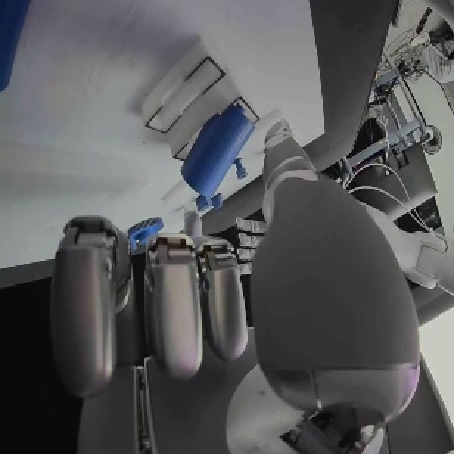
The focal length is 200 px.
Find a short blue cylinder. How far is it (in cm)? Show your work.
Pixel: (221, 136)
Edge pixels: (197, 136), (234, 159)
Apparent size = √((234 - 197)² + (159 - 136)²) = 44 px
Actual size ≈ 3.0 cm
Depth = focal length × actual size / apparent size = 200 × 3.0 / 44 = 13.6 cm
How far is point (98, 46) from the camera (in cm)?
6.4
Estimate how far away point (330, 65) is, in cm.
16.5
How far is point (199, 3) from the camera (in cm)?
7.4
